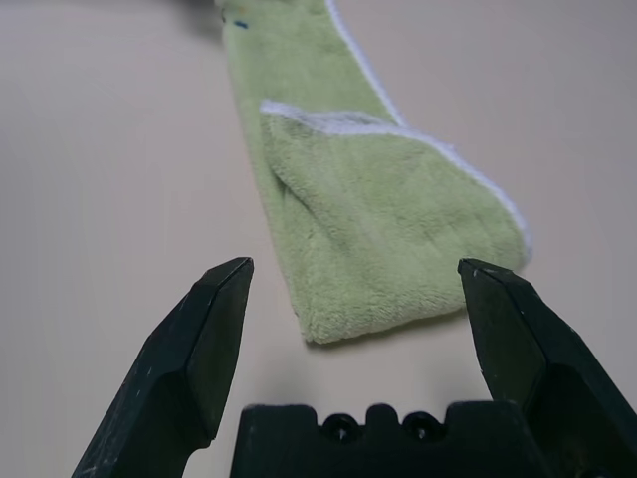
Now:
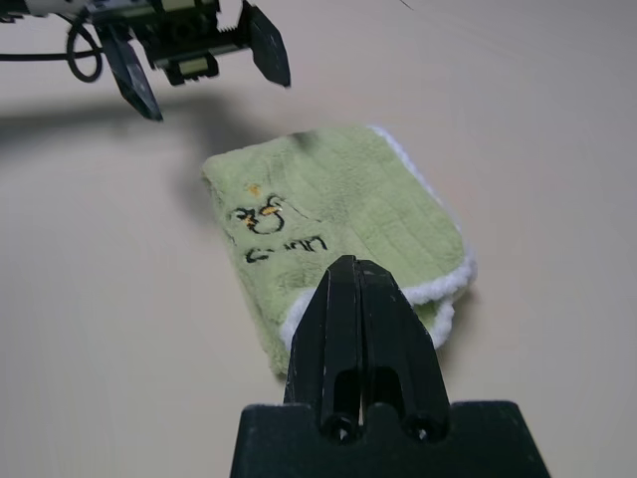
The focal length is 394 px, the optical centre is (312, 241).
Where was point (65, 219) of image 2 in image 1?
[44, 124]
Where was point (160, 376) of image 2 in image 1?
[147, 287]
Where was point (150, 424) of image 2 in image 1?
[137, 331]
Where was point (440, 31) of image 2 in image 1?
out of view
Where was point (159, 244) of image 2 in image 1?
[147, 158]
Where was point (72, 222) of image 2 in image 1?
[52, 128]
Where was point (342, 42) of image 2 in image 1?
out of view
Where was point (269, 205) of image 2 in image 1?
moved
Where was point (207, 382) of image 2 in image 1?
hidden
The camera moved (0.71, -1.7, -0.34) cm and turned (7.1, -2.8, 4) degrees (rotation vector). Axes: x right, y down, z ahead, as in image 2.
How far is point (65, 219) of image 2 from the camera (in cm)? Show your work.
Same point in image 1: (44, 124)
Lens distortion: small
With the camera's turn undone = (44, 124) rotated by (-7.1, 2.8, -4) degrees = (72, 195)
Disparity in y = 195 - 219 = -24 px
Pixels from centre = 195 - 241 = -46 px
Depth = (focal length · move down - pixels from centre · move ahead) / disparity = (394 · (-1.7) - (-46) · (-0.34)) / (-24) = (-669.8 - 15.64) / (-24) = -685.44 / (-24) = 28.6 cm
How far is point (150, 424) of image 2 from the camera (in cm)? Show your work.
Same point in image 1: (137, 331)
Lens distortion: small
With the camera's turn undone = (137, 331) rotated by (-7.1, 2.8, -4) degrees = (162, 393)
Disparity in y = 393 - 424 = -31 px
Pixels from centre = 393 - 241 = 152 px
Depth = (focal length · move down - pixels from centre · move ahead) / disparity = (394 · (-1.7) - 152 · (-0.34)) / (-31) = (-669.8 - (-51.68)) / (-31) = -618.12 / (-31) = 19.9 cm
